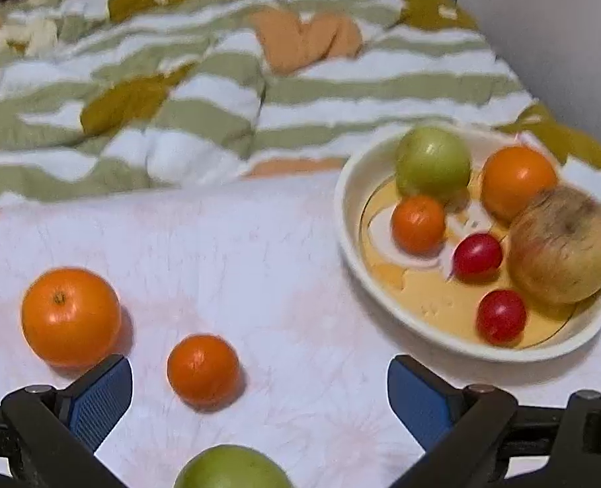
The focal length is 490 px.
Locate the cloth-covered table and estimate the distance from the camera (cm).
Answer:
[250,249], 32.0 cm

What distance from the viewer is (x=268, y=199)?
35.1cm

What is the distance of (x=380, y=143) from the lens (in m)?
0.343

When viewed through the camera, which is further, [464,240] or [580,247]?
[464,240]

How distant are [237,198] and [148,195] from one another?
0.070 meters

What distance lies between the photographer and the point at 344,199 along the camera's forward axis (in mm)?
311

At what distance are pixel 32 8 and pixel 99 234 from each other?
3.226ft

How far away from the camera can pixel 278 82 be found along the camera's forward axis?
799mm

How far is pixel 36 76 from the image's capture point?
0.751 m

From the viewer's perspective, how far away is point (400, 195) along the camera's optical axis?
35.1 centimetres

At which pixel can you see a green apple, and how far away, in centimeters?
(233, 474), 18.6 centimeters

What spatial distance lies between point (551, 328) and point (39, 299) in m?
0.302

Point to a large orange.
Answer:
[71,317]

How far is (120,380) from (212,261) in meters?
0.197

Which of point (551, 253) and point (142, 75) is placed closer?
point (551, 253)

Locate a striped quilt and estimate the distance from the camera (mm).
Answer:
[131,104], 696 mm

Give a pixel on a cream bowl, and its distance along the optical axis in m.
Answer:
[382,296], 0.260 m

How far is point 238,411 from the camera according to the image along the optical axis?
9.79 inches

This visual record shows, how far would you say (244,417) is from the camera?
0.247 meters

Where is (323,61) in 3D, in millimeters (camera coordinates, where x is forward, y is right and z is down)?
(847, 46, -327)

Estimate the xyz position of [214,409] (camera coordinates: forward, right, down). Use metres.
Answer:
(0.249, -0.044, 0.088)

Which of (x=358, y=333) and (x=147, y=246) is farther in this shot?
(x=147, y=246)
